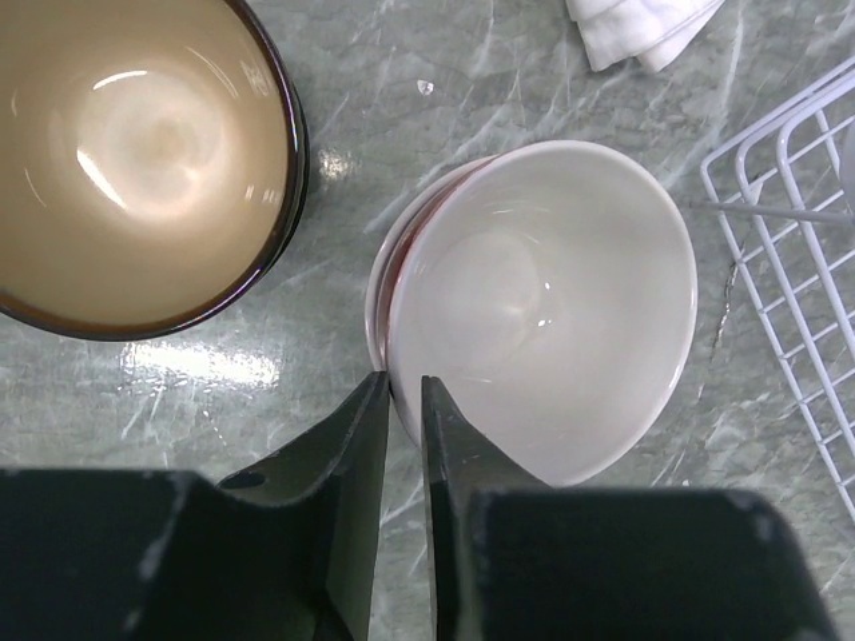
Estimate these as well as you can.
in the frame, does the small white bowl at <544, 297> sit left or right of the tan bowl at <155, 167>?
Right.
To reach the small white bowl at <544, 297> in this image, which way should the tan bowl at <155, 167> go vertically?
Down.
